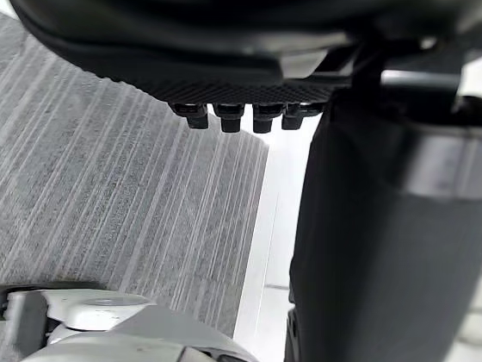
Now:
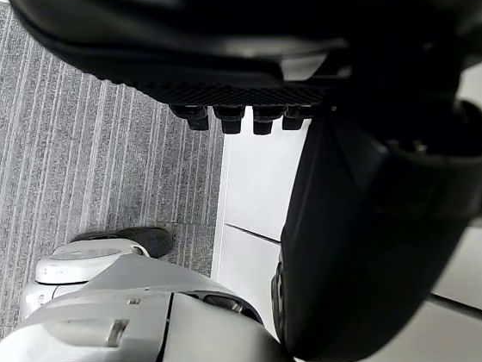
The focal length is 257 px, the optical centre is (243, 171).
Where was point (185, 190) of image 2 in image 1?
[222, 248]
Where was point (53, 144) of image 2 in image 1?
[121, 187]
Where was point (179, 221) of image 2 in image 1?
[213, 278]
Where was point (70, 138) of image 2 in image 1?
[136, 184]
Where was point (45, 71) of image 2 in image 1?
[128, 125]
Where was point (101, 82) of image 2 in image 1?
[172, 143]
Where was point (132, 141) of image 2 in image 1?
[186, 197]
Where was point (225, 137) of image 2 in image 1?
[260, 207]
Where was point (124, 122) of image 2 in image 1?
[183, 180]
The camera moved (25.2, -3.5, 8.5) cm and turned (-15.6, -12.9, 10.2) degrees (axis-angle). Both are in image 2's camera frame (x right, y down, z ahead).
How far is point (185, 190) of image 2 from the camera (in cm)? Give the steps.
Match in image 1: (222, 248)
Lens distortion: small
Without the rotation = (222, 248) rotated by (15.6, 12.9, -10.2) degrees = (287, 174)
Shift in x = 287 − 185 = 102 px
Pixels from centre = 287 − 243 = 44 px
Depth = (focal length × move right − pixels from centre × move ahead) / shift = (257 × 25.2 − 44 × 8.5) / 102 = (6476.4 − 374) / 102 = 6102.4 / 102 = 59.8 cm
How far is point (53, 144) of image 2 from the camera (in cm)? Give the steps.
Match in image 1: (121, 187)
Lens distortion: small
Without the rotation = (121, 187) rotated by (15.6, 12.9, -10.2) degrees = (184, 133)
Shift in x = 184 − 53 = 131 px
Pixels from centre = 184 − 243 = -59 px
Depth = (focal length × move right − pixels from centre × move ahead) / shift = (257 × 25.2 − (-59) × 8.5) / 131 = (6476.4 − (-501.5)) / 131 = 6977.9 / 131 = 53.3 cm
